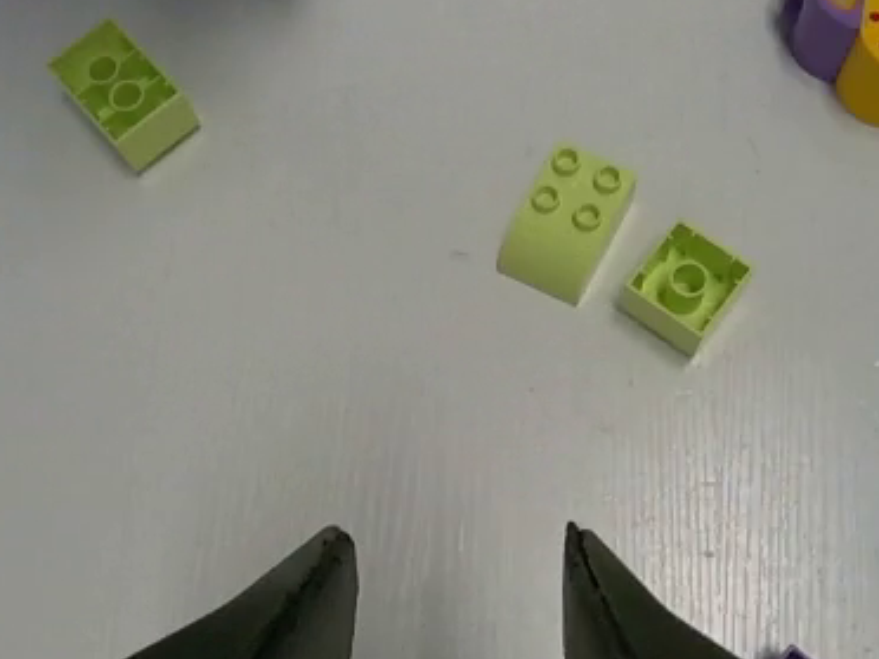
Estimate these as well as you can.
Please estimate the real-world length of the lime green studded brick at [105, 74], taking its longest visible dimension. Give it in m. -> approx. 0.054 m
